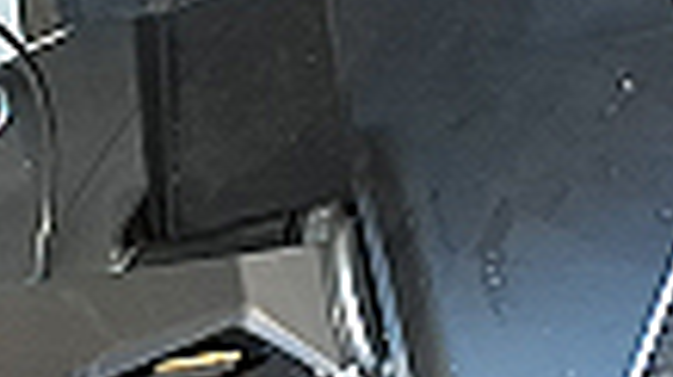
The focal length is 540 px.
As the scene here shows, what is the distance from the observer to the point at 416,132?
41.2 cm

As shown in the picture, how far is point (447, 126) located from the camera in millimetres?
407

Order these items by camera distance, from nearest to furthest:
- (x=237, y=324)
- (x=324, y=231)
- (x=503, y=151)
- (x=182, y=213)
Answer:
(x=237, y=324), (x=324, y=231), (x=503, y=151), (x=182, y=213)

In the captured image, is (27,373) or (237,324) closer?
(27,373)

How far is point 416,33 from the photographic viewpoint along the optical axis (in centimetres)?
42.7

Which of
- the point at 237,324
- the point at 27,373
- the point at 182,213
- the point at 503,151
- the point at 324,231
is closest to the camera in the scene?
the point at 27,373

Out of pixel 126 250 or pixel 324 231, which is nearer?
pixel 324 231

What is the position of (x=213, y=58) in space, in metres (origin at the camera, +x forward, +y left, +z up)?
(0.518, 0.120, 0.125)

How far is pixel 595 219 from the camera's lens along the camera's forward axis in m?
0.371

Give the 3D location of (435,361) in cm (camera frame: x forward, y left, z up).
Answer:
(37.6, -6.8, -12.0)

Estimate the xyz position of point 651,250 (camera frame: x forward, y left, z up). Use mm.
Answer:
(360, -198, -40)

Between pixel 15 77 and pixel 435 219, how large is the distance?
17.50 inches

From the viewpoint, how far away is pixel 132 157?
478mm

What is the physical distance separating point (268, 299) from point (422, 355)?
0.540 feet

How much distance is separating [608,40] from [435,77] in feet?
0.376

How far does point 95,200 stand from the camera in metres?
0.481

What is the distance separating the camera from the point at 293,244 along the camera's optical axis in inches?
13.07

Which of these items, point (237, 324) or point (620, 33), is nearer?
point (237, 324)

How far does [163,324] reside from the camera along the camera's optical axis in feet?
0.585

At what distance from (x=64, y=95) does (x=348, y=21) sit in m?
0.289

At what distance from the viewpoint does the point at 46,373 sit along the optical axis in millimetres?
126

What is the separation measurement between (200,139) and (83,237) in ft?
0.467
